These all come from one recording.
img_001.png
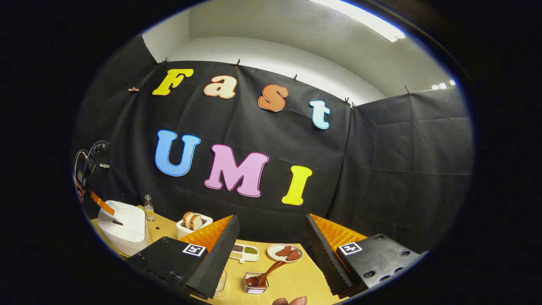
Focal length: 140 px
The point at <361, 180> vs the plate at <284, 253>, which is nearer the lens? plate at <284, 253>
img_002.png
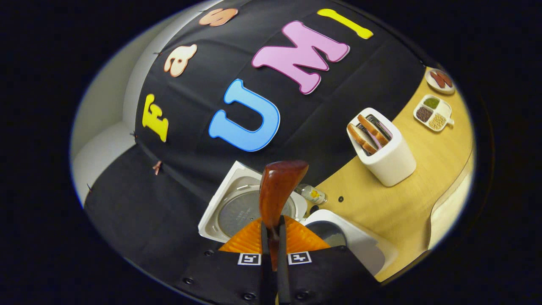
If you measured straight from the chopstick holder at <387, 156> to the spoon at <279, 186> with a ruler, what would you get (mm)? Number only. 280
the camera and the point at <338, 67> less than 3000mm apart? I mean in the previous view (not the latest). Yep.
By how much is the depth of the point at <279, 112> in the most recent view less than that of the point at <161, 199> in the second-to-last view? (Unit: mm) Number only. 105
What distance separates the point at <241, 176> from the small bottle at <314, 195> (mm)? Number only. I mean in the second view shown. 350
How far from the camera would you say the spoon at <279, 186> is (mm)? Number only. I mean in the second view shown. 94
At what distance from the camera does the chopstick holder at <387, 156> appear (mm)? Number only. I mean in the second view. 217
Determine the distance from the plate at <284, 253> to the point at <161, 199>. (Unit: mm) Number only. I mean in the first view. 869
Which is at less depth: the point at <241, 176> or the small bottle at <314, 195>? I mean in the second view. point at <241, 176>
